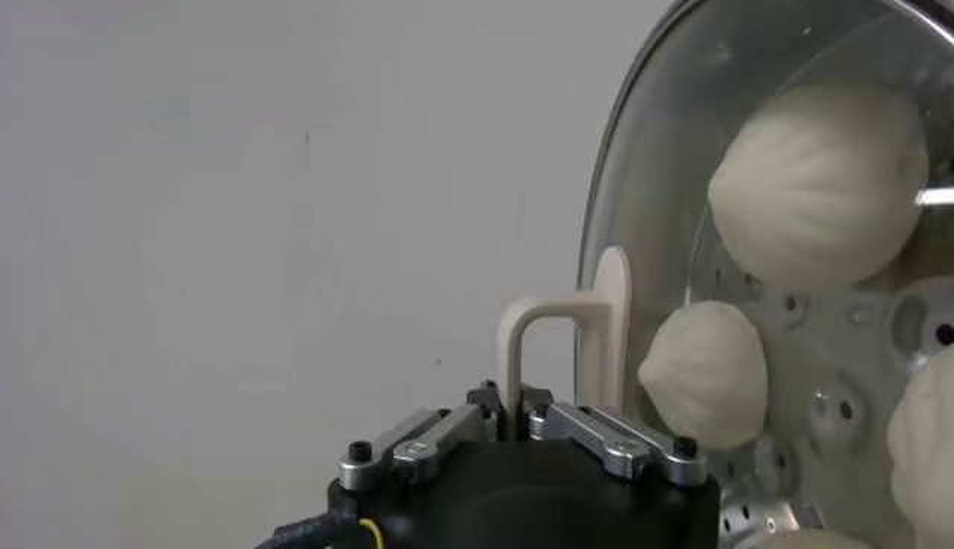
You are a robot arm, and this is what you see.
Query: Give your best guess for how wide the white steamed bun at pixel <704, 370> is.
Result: The white steamed bun at pixel <704, 370>: about 2.4 in.
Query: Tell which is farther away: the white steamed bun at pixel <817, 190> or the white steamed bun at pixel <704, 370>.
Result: Farther: the white steamed bun at pixel <704, 370>
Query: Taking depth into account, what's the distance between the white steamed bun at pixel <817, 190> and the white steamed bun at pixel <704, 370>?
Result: 4.3 in
